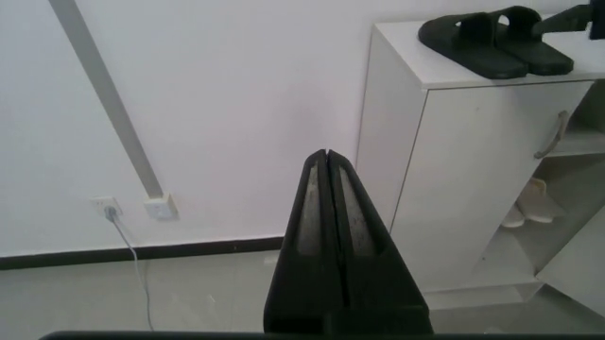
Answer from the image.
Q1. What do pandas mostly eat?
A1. Pandas mostly eat bamboo.

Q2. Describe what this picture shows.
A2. A dark gripper points into a room with a white wall, a light floor, a cable plugged in low on the wall, and a white cabinet with black slippers on top and its door open.

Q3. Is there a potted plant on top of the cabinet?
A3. No, there isn't.

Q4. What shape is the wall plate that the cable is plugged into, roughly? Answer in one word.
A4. Rectangular

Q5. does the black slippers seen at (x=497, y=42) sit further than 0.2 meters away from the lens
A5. yes

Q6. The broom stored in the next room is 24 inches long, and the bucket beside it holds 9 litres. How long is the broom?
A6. 24 inches

